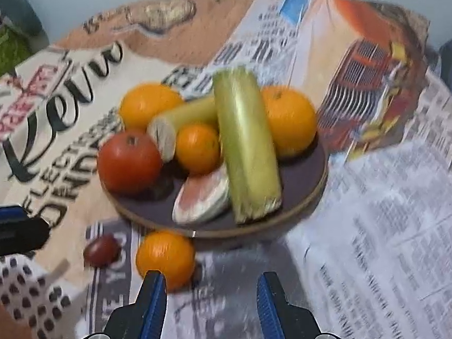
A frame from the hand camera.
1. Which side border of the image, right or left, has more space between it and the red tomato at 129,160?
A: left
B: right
B
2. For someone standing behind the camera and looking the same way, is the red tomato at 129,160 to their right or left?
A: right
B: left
B
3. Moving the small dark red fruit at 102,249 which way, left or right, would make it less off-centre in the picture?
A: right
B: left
A
